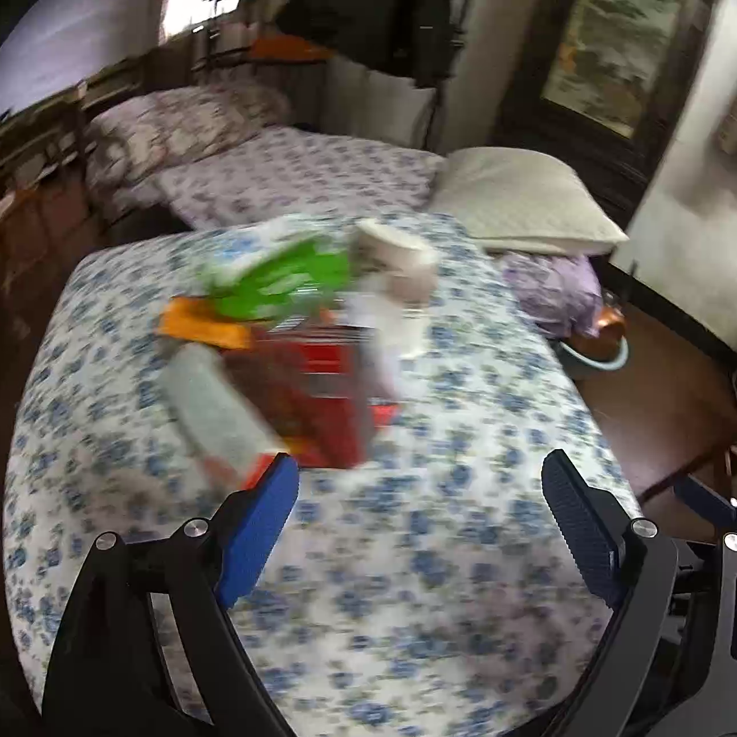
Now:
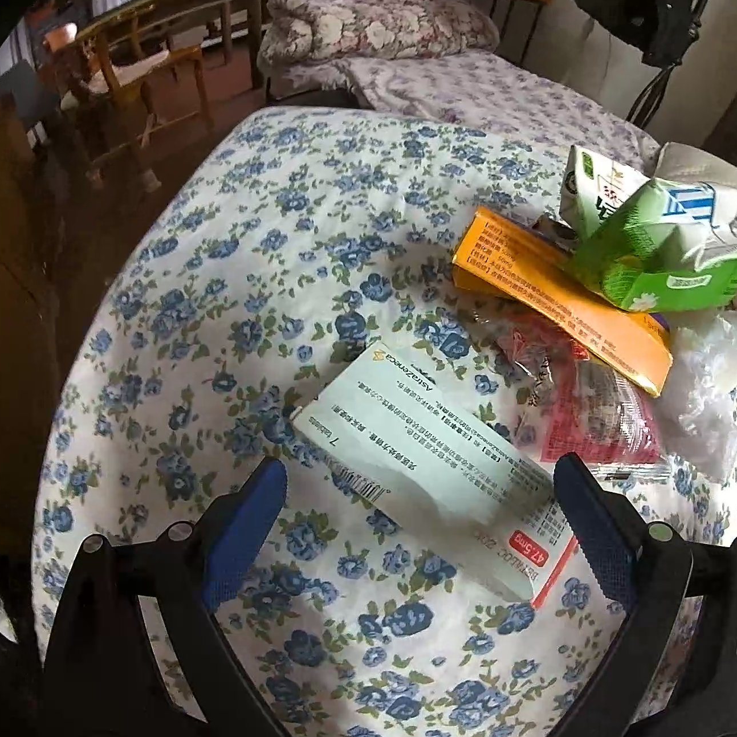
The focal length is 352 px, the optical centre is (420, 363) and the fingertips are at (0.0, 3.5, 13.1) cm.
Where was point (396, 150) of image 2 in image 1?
[161, 269]
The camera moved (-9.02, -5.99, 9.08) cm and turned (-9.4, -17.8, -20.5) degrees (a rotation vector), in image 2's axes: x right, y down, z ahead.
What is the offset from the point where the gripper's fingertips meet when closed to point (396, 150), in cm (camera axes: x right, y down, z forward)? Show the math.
Match in image 1: (161, 269)
Lens distortion: too large to triangulate
Estimated depth ≈ 21.2 cm
Right of the camera ≈ -1.6 cm
Down from the camera ≈ -14.8 cm
From the fingertips = (right, down, depth) − fingertips = (-1.6, -14.8, 21.2) − (0.0, 3.5, 13.1) = (-1.6, -18.3, 8.1) cm
Between the fingers? no
